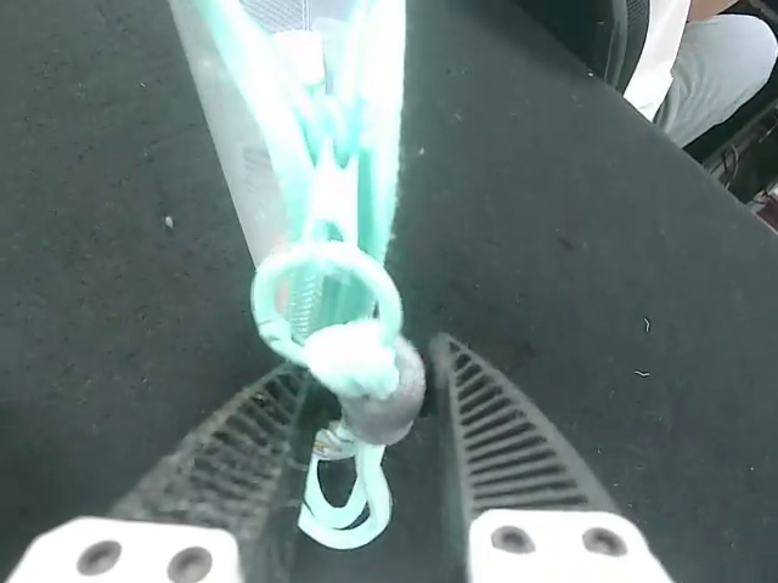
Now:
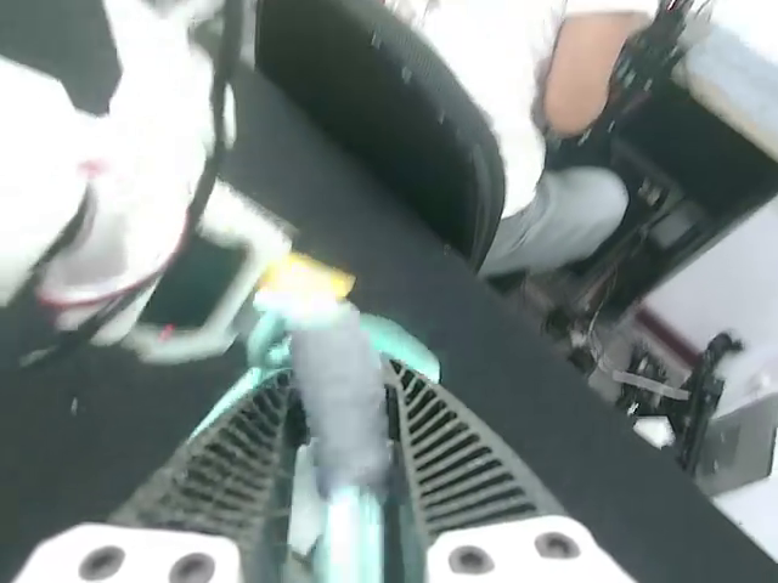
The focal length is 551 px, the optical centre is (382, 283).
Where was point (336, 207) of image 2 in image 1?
[464, 43]
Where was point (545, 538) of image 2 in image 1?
on the gripper
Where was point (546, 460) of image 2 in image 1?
[737, 351]
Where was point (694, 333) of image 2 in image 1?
out of view
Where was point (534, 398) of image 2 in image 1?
[719, 277]
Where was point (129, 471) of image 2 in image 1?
[237, 322]
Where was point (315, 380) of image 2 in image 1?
moved
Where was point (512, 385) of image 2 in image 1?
[691, 260]
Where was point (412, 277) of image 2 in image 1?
[560, 128]
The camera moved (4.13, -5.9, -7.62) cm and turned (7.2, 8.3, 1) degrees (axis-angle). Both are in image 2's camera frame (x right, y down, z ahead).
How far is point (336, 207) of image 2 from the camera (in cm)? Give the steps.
Match in image 1: (464, 43)
Lens distortion: small
With the camera's turn undone = (464, 43) rotated by (-7.2, -8.3, -1) degrees = (378, 123)
Disparity in y = 123 − 207 = -84 px
Pixels from centre = 123 − 283 = -160 px
Depth = (focal length × move down − pixels from centre × move ahead) / disparity = (551 × (-5.9) − (-160) × (-7.62)) / (-84) = (-3250.9 − 1219.2) / (-84) = -4470.1 / (-84) = 53.2 cm
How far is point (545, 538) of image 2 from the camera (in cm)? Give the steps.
Match in image 1: it moves with the camera, so can't triangulate
Depth by eye ≈ 7.9 cm
